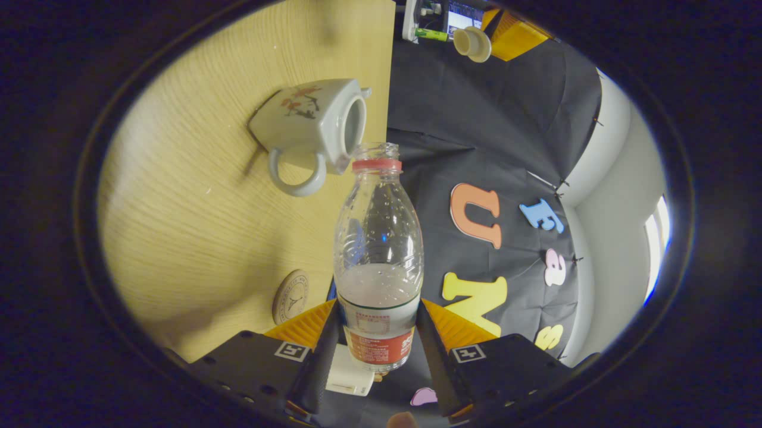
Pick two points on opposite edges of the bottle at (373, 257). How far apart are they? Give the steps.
Physical size ≈ 5.2 cm
Opposite edges: (334, 257), (422, 257)
Size in the image = 422 − 334 = 88 px
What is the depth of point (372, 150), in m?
0.10
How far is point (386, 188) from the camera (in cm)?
10.7
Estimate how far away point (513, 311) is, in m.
0.56
